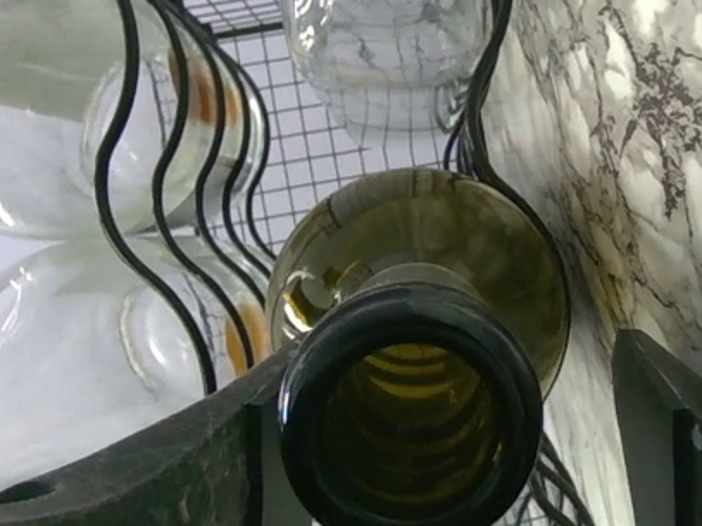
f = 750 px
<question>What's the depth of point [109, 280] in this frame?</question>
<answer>about 9.7 inches</answer>
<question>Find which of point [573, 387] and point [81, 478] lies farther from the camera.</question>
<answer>point [573, 387]</answer>
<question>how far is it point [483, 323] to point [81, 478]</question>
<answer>about 1.8 inches</answer>
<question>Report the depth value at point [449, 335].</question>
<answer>about 2.9 inches</answer>
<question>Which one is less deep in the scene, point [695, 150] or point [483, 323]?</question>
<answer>point [483, 323]</answer>
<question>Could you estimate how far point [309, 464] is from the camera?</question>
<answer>about 3.1 inches</answer>
